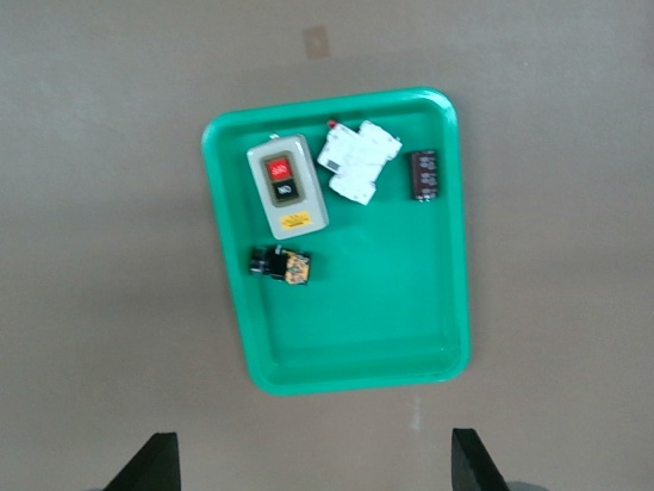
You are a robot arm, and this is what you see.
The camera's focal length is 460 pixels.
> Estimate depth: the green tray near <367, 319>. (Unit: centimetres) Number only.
55.4
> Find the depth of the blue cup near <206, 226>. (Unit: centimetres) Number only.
Can't see any blue cup.
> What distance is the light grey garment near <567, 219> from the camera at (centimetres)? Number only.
Not in the image.
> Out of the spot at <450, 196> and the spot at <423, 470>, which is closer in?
spot at <450, 196>
